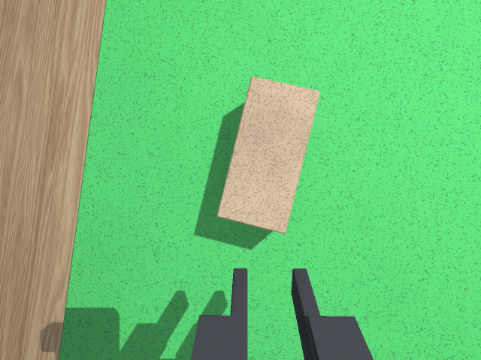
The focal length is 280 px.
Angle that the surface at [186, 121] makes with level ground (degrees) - 0°
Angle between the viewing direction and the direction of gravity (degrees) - 4°
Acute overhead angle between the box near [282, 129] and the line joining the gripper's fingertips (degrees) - 76°
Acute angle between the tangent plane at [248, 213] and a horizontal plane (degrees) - 0°
